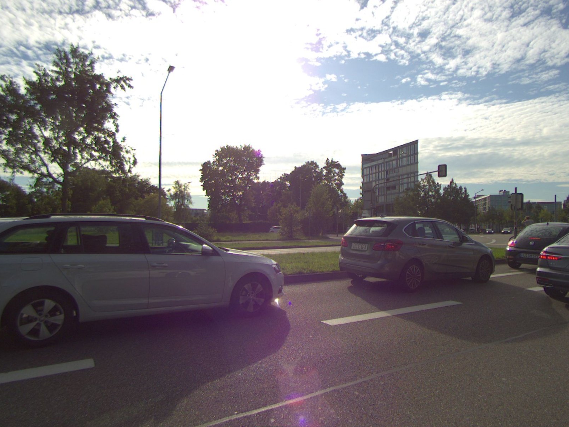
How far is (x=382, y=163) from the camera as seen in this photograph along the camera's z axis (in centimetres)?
4439

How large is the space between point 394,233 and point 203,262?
4262 millimetres

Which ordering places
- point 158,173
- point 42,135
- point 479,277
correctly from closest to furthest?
point 479,277 → point 42,135 → point 158,173

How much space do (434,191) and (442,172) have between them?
54.9 m

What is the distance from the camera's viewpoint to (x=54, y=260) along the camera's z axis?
3949 mm

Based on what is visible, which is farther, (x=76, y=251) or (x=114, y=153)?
(x=114, y=153)

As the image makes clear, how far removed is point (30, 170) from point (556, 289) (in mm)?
24864

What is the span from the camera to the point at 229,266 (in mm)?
5121

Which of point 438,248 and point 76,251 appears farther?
point 438,248

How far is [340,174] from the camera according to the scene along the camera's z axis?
77222mm

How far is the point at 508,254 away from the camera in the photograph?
37.2 feet

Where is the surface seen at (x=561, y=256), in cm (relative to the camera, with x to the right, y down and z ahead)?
(496, 74, 640)

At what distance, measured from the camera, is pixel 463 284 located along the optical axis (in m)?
8.15

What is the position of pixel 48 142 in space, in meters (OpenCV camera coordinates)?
(-13.31, -3.86, 19.40)

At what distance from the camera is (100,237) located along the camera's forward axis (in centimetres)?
470

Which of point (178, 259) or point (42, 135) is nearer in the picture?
point (178, 259)

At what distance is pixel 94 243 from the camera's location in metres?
4.86

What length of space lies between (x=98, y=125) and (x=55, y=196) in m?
6.24

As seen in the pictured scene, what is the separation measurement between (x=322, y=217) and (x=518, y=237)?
30.9 m

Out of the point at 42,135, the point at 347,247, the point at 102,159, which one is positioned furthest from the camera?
the point at 102,159

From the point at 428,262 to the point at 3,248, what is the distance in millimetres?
7427

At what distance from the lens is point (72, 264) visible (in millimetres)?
4015

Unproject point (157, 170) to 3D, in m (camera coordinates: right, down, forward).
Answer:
(-7.90, -2.59, 21.67)
